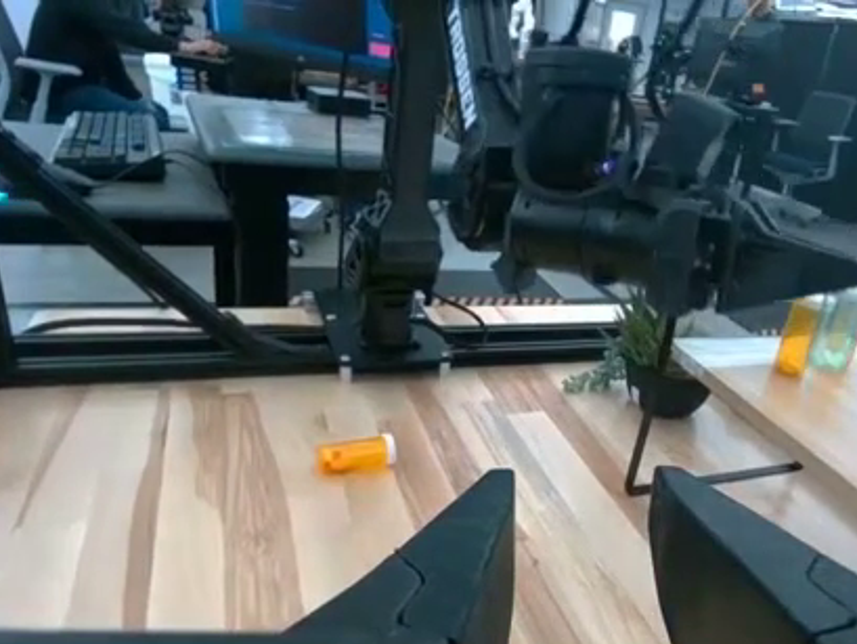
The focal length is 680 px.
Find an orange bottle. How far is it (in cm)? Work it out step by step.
Pixel: (355, 454)
Edges: (319, 458), (394, 450)
Size in the image = sqrt((394 - 319)**2 + (458 - 450)**2) = 75 px
Physical size ~ 6.2 cm
Depth = focal length * physical size / size in the image = 680 * 6.2 / 75 = 56.2 cm
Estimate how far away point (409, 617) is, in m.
0.060
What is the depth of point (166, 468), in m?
0.544
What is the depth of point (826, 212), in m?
5.609
